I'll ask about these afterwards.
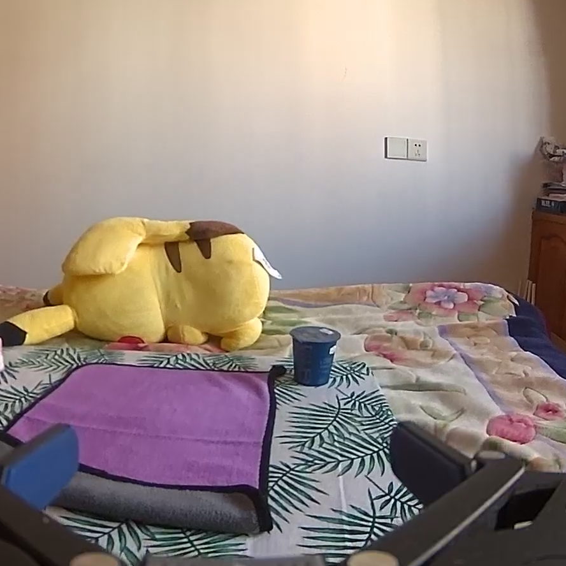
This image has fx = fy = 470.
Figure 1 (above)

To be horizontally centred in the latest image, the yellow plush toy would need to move right.
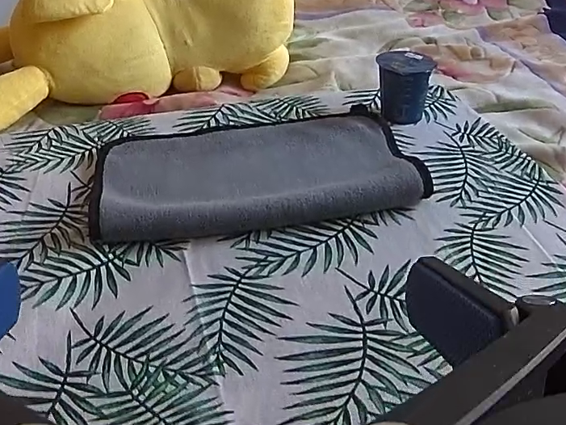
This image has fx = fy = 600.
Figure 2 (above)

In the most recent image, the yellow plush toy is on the left.
